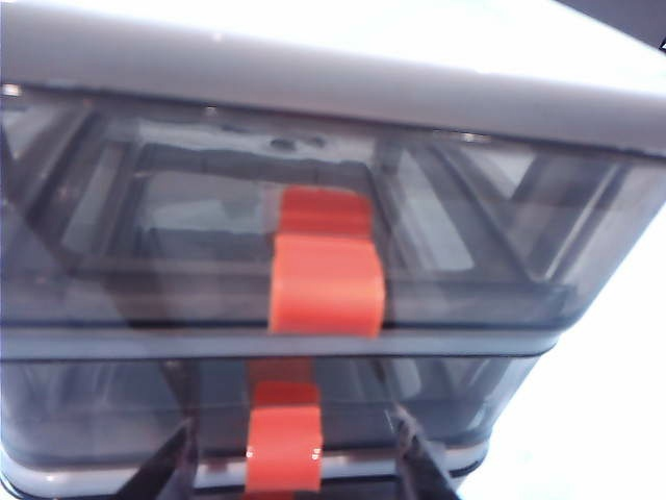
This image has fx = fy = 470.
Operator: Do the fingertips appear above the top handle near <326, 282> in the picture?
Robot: no
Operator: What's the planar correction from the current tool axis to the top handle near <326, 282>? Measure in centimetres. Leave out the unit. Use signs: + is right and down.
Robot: (0.6, -2.8)
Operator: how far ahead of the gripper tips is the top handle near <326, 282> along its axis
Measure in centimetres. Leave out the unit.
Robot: 1.5
